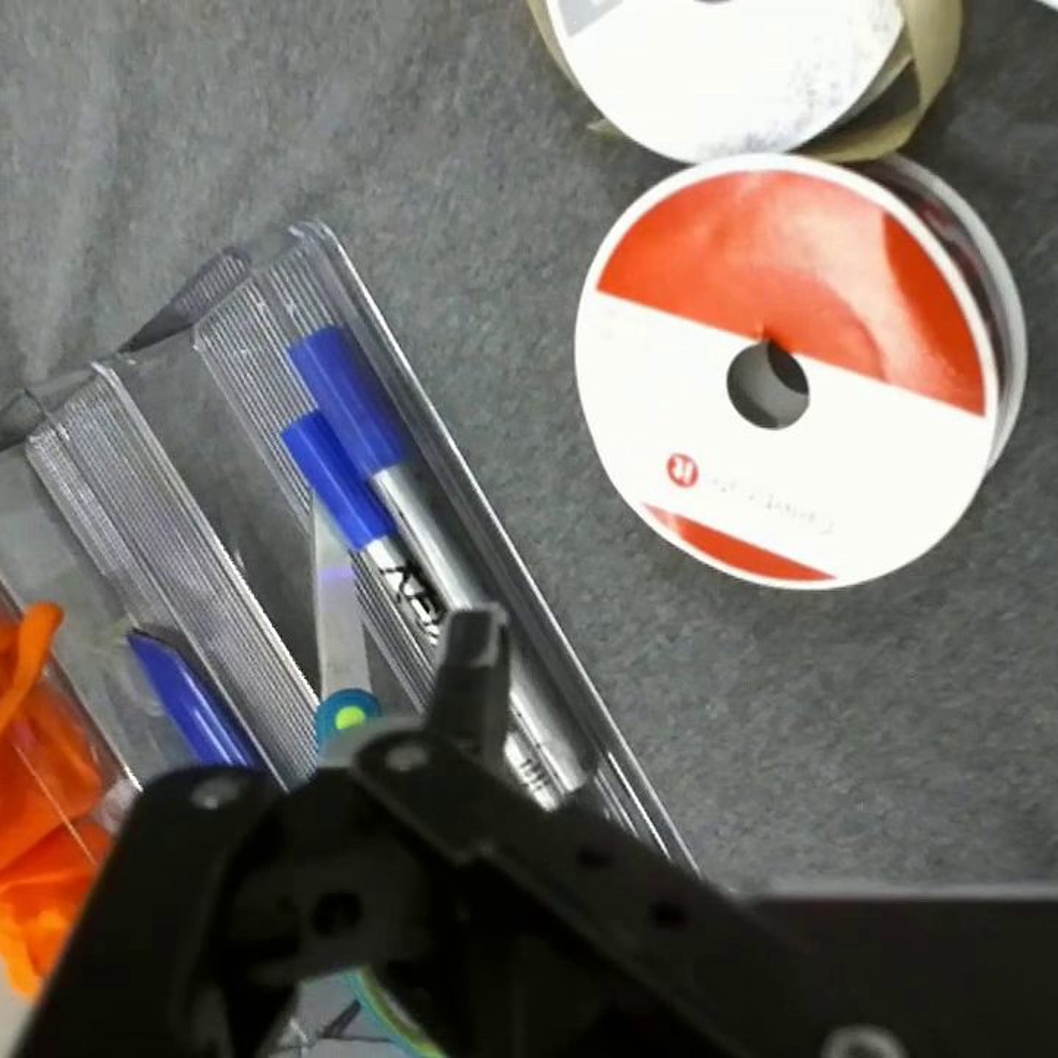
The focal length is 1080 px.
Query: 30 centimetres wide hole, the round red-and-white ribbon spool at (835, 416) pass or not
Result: yes
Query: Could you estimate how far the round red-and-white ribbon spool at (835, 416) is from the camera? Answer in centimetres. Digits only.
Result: 23.5
